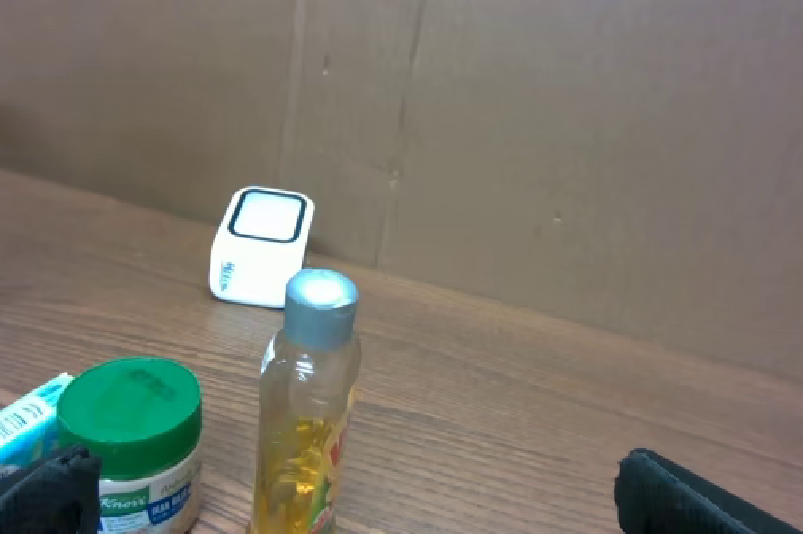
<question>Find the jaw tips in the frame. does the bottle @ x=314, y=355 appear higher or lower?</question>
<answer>higher</answer>
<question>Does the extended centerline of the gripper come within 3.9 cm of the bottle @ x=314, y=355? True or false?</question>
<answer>false</answer>
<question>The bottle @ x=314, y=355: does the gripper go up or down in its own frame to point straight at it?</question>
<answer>down</answer>
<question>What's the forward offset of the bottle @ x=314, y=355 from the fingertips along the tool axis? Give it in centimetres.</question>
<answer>around 11 cm</answer>
